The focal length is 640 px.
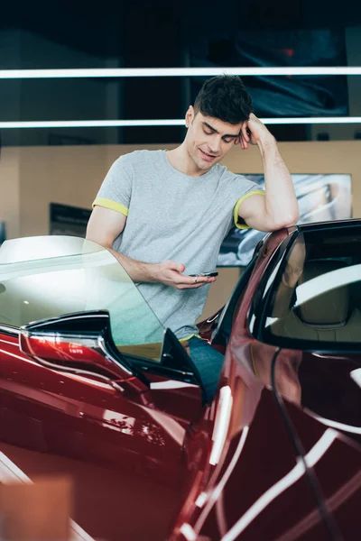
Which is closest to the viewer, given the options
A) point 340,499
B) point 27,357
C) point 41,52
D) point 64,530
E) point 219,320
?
point 340,499

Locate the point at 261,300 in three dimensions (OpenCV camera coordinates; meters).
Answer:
(0.17, 0.06, 1.35)

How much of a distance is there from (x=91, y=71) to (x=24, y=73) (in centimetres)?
64

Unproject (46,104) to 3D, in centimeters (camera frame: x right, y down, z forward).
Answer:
(-130, -161, 618)

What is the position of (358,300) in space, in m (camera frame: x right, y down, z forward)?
(0.46, 0.08, 1.66)

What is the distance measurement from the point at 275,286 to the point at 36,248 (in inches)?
20.5

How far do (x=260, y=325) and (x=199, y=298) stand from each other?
1.76ft

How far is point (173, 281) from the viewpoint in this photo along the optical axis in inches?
61.1

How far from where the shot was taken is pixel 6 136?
6.88m

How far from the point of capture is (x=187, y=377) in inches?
43.1

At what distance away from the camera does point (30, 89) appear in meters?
6.01

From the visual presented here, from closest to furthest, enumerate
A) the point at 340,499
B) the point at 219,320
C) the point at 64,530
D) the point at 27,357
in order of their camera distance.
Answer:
1. the point at 340,499
2. the point at 64,530
3. the point at 27,357
4. the point at 219,320

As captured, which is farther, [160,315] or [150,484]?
[160,315]

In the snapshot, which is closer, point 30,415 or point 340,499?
point 340,499

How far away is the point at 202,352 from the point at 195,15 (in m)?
4.34

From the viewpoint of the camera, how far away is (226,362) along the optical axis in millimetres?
1138

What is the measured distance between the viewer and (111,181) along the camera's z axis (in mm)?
1829

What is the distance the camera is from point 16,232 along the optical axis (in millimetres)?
7301

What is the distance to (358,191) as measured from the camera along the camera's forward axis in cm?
754

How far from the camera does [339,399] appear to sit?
965 mm

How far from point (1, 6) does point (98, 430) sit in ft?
16.1

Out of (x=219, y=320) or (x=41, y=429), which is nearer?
(x=41, y=429)

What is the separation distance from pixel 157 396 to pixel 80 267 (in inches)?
13.2
